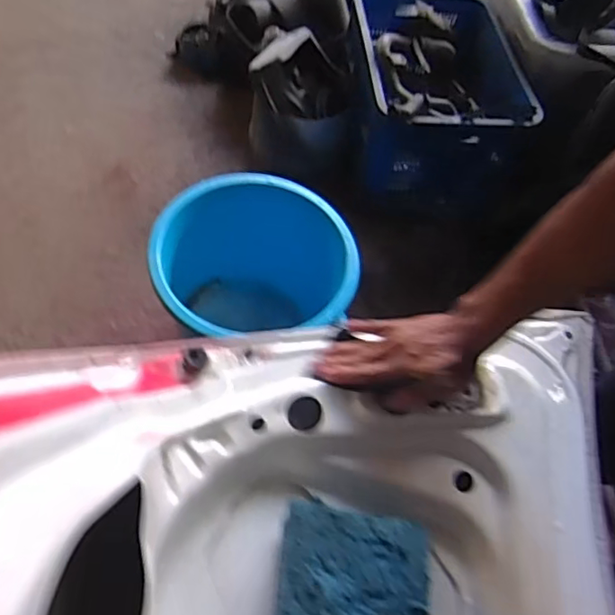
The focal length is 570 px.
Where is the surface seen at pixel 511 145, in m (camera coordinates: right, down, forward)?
(0.487, -0.394, 1.378)

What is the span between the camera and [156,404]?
0.489 meters

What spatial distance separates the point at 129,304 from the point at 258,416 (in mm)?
801

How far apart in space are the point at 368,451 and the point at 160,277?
47.0 cm

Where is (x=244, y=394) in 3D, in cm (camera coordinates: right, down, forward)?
(-6.1, 8.1, 54.8)

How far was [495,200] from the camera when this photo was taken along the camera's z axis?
147.8cm

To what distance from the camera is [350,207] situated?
4.770 feet

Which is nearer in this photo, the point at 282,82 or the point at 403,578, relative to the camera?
the point at 403,578

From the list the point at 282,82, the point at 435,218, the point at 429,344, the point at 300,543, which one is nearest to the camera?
the point at 300,543

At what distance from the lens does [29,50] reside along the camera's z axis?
5.728 feet

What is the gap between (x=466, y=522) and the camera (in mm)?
546

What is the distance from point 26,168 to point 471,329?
1275 mm

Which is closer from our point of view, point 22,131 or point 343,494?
point 343,494

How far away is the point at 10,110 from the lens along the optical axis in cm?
147.1

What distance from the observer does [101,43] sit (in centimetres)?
177.0

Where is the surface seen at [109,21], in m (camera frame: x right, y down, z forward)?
(-0.690, -0.999, 1.836)

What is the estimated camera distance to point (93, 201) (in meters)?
1.409

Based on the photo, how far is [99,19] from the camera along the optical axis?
1.815m

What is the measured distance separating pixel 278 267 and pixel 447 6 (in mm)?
961

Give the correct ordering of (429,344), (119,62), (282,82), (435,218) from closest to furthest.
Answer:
1. (429,344)
2. (282,82)
3. (435,218)
4. (119,62)

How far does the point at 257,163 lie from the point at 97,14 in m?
0.904

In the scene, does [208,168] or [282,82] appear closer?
[282,82]

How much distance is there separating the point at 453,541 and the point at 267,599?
0.560 ft
